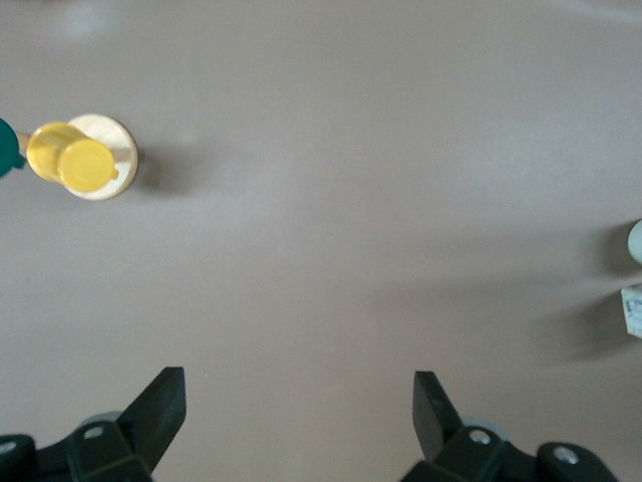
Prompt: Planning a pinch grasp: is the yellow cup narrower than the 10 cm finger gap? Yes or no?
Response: yes

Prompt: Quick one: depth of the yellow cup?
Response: 44.4 cm

